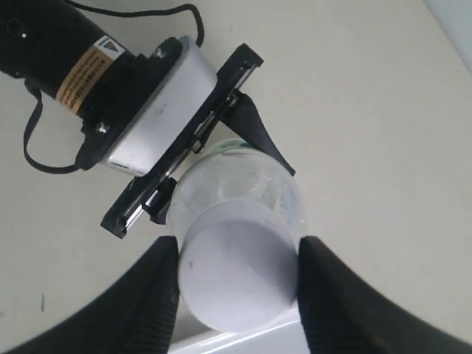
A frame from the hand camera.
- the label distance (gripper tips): 0.17 m
